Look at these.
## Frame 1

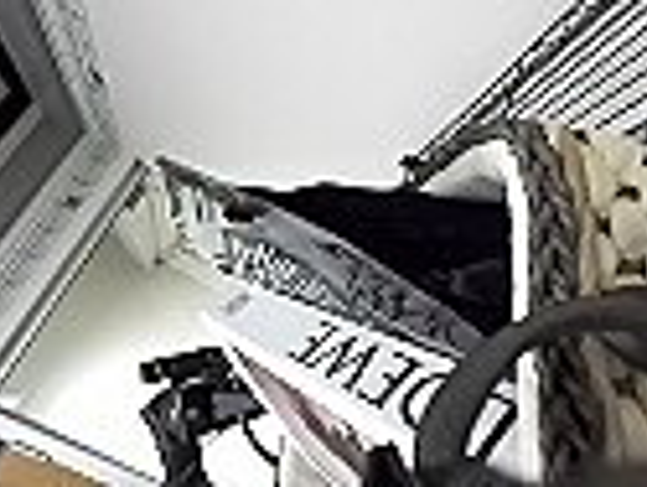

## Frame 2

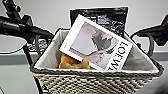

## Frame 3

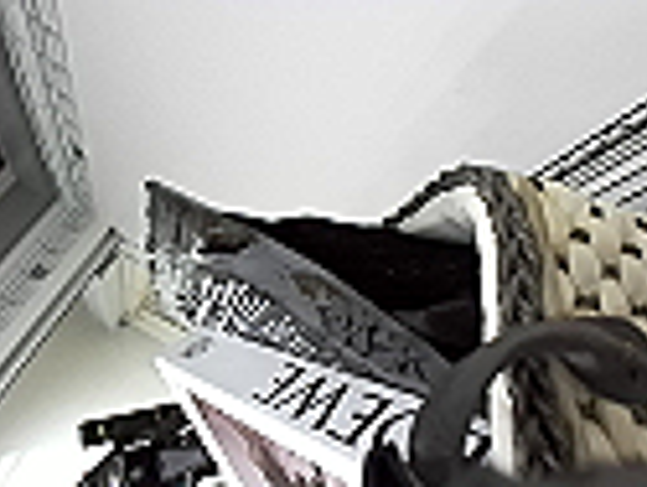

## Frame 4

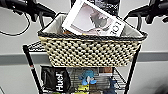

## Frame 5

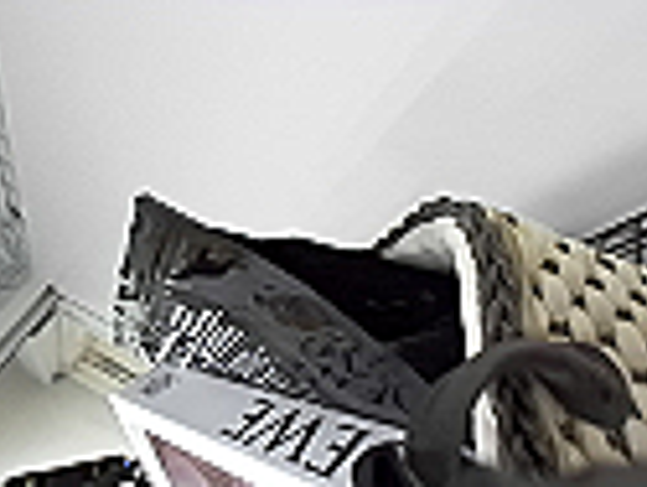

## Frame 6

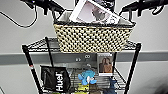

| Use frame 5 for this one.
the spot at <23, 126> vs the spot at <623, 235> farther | spot at <23, 126> |
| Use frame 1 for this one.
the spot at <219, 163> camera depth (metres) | 1.36 |
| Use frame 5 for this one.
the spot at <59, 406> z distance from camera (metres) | 2.40 |
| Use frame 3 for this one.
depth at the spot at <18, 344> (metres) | 1.34 |
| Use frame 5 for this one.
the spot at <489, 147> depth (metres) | 0.49 |
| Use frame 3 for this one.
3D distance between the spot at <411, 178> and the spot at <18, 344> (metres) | 1.26 |
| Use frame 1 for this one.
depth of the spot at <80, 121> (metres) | 1.47 |
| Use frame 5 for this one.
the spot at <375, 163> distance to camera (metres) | 0.57 |
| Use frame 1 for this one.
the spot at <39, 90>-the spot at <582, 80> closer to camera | spot at <582, 80> |
